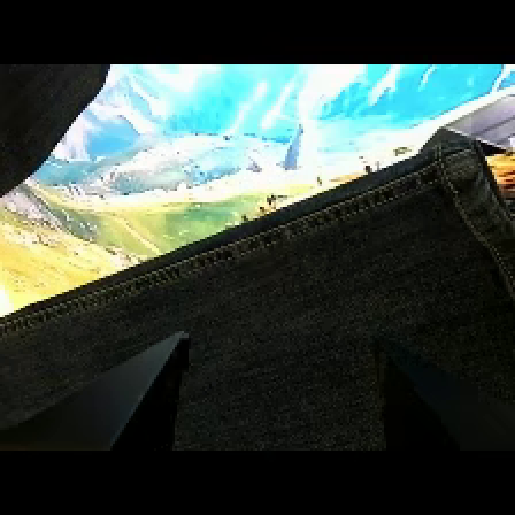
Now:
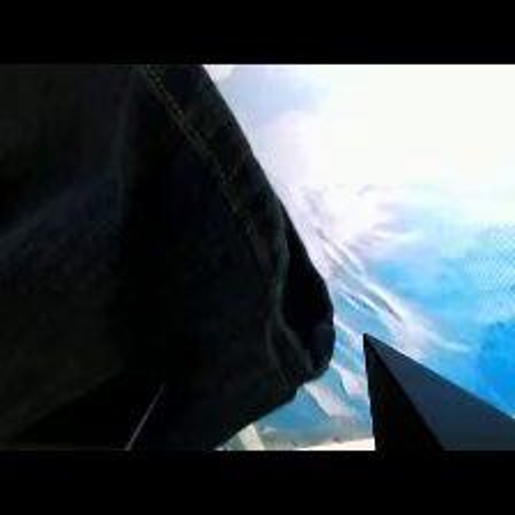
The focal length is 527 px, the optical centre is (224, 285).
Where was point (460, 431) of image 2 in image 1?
on the gripper
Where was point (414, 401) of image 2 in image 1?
on the gripper
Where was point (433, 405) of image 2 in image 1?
on the gripper
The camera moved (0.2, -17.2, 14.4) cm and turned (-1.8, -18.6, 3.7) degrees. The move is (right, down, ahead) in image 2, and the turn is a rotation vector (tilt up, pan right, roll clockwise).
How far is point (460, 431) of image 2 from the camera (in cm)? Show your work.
In image 1: it moves with the camera, so can't triangulate
Estimated depth ≈ 10.4 cm
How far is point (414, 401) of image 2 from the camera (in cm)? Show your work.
In image 1: it moves with the camera, so can't triangulate
Estimated depth ≈ 12.2 cm
